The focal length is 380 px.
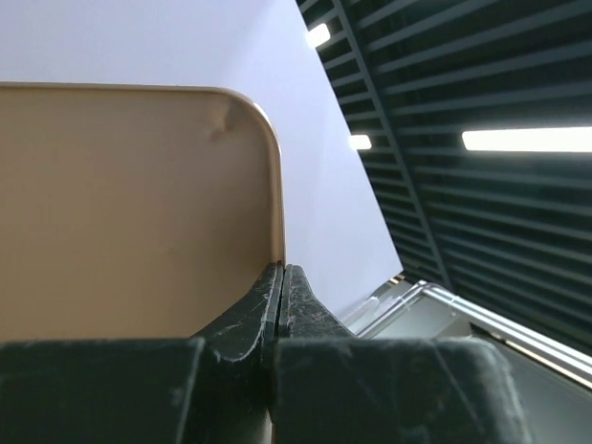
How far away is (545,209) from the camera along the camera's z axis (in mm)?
2237

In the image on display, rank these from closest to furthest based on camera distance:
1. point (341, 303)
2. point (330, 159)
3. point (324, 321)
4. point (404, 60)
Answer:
point (324, 321) < point (330, 159) < point (341, 303) < point (404, 60)

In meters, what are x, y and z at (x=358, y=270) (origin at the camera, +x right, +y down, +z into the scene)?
(0.177, 0.138, 1.061)

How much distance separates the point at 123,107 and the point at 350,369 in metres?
0.155

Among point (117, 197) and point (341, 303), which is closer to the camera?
point (117, 197)

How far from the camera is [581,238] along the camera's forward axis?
2.166 meters

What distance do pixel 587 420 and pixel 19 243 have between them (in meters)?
3.494

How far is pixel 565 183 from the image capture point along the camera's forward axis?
80.27 inches

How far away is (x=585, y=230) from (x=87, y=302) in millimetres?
2600

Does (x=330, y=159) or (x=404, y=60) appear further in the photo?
(x=404, y=60)

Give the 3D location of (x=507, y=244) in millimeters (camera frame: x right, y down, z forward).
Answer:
(1540, 164, 2690)

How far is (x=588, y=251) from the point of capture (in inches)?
85.02

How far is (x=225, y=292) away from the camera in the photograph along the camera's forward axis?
158 mm

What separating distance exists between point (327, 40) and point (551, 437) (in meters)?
3.476

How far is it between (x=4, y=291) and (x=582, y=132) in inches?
89.78

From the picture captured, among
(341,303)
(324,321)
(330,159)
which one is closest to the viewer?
(324,321)

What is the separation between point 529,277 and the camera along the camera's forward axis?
2.661 m

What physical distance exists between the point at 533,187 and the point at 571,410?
1.702 m

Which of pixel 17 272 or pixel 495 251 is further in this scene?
pixel 495 251

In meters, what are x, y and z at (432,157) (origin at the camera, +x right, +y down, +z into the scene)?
(1.059, -0.499, 2.888)

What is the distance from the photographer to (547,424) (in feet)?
8.546

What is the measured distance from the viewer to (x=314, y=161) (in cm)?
95.1

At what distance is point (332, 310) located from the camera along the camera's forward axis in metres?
1.036
